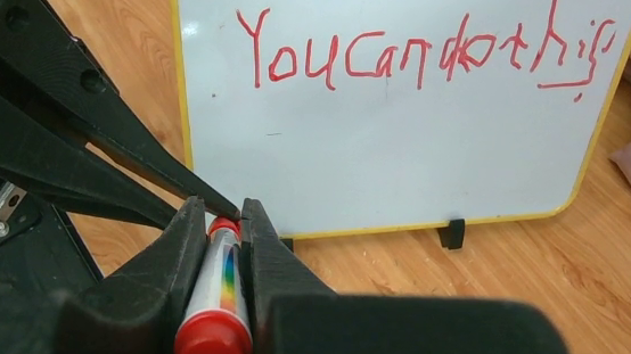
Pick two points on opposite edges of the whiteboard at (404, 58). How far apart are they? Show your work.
True span ≈ 34.5 cm
Edges: (178, 66), (628, 52)
Span in the image = √((628 - 178)² + (66 - 52)²) = 450 px
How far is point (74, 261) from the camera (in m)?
0.449
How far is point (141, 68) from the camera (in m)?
0.536
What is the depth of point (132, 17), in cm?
56.4
